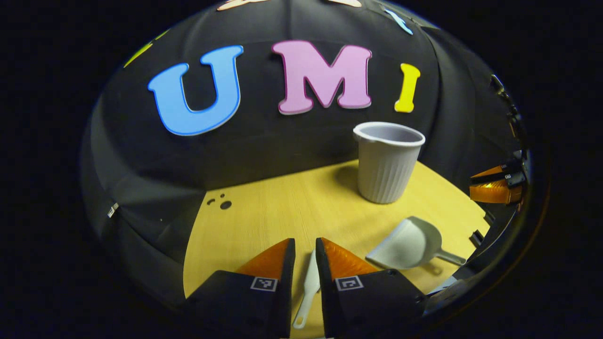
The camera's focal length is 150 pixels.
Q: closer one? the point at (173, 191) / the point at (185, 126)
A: the point at (185, 126)
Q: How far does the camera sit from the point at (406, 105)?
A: about 0.448 meters
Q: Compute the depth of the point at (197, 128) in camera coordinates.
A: about 0.324 meters
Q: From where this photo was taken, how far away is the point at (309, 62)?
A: about 0.300 meters
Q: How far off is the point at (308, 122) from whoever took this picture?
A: about 0.425 meters
